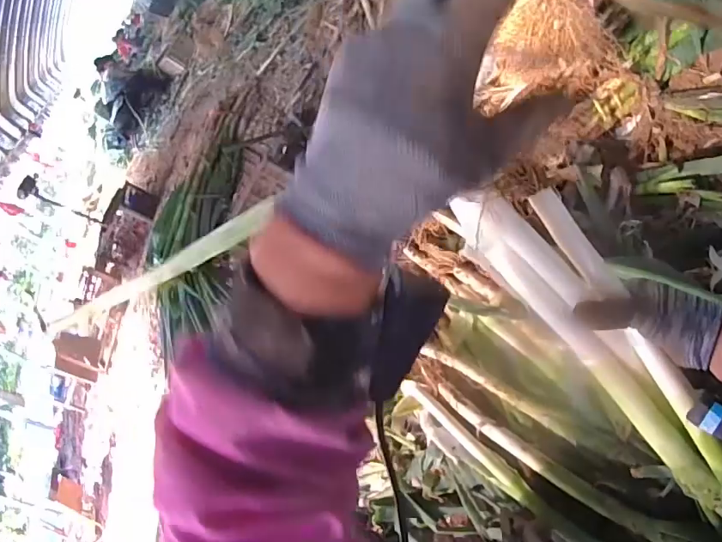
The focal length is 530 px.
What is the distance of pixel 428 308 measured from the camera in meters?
0.260

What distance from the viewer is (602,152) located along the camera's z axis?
3.443 feet

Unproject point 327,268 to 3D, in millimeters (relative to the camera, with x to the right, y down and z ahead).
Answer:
(-14, -1, 212)

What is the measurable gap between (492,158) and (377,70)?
63 millimetres

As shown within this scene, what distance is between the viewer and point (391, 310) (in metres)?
0.251

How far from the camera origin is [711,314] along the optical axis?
0.334m

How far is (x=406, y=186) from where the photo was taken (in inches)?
7.98

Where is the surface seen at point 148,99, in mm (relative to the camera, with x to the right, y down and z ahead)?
(-2184, -1596, 4705)

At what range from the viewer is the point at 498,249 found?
1.252 feet

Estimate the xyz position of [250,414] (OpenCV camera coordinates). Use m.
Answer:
(-0.048, 0.056, 0.208)

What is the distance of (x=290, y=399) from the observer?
226mm

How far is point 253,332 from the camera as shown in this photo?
0.719 ft

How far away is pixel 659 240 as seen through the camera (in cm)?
88.0
